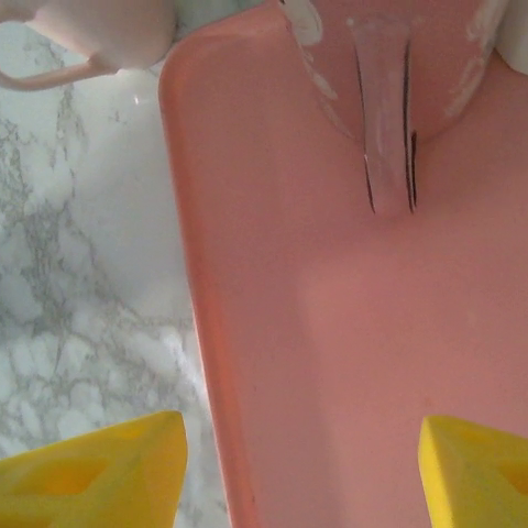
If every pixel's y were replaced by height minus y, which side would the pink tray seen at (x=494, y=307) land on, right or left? right
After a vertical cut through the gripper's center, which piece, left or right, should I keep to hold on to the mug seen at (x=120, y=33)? left
